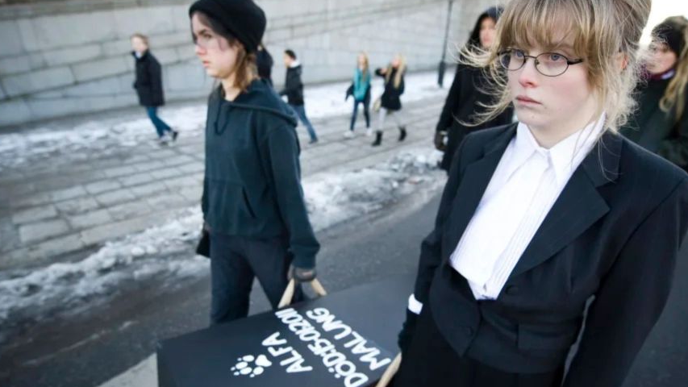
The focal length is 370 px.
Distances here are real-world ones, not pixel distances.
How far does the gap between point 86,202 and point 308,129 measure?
3686 mm

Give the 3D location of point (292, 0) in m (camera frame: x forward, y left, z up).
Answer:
(12.55, 1.72, 6.51)

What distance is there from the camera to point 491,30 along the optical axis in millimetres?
2991

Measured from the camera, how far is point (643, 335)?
2.91ft

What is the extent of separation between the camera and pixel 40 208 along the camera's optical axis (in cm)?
437

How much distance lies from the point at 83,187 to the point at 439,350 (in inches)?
207

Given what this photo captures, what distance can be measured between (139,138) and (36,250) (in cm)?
403

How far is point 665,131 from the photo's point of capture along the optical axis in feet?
8.99

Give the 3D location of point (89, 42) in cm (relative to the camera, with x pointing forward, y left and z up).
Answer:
(875, 582, 348)

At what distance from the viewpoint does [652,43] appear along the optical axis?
96cm

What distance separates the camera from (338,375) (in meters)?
1.39

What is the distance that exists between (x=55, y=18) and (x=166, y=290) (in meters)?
8.37

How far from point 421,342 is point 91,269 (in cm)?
313

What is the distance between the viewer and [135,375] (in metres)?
2.24

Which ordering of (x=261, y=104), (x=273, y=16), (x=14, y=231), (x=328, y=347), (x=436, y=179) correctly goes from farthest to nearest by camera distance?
(x=273, y=16), (x=436, y=179), (x=14, y=231), (x=261, y=104), (x=328, y=347)

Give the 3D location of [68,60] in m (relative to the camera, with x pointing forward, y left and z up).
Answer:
(8.54, 6.15, 2.97)

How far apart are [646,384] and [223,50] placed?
10.5ft

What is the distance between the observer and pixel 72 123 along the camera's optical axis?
809cm

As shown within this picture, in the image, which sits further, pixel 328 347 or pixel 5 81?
pixel 5 81

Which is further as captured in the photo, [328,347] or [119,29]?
[119,29]

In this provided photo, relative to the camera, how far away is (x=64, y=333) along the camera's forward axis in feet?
8.59

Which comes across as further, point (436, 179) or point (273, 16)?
point (273, 16)

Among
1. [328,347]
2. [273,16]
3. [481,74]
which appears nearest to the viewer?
[328,347]
